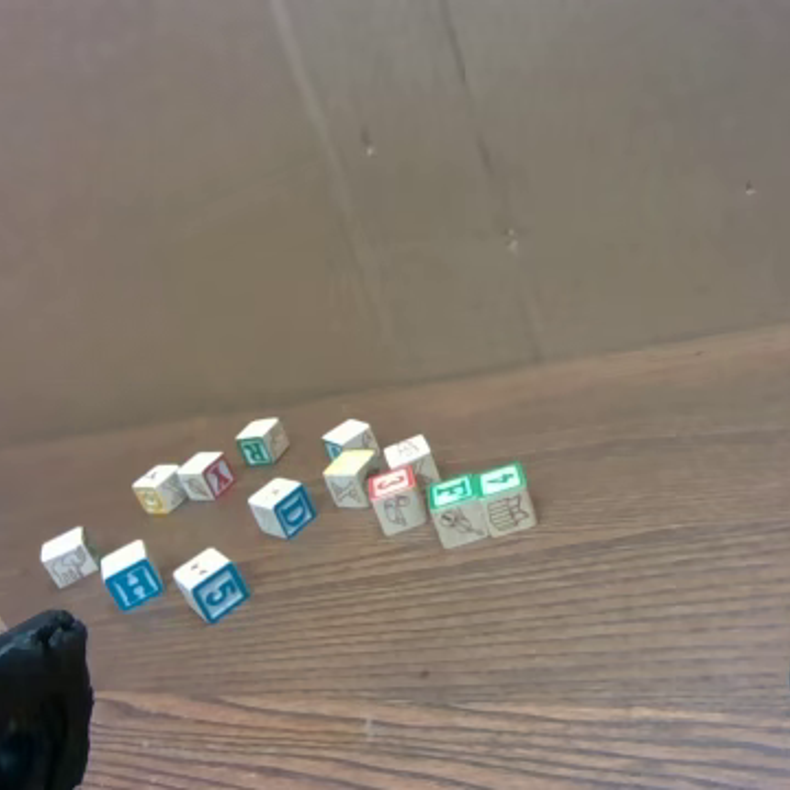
In the picture, would the pale cube at (393, 492) be moved right or left to get to the blue-edged cube at (209, 582)? Answer: left
Would the fingertips undershoot the level of the pale cube at (393, 492) were the gripper moved 200 mm forward along its axis? Answer: yes
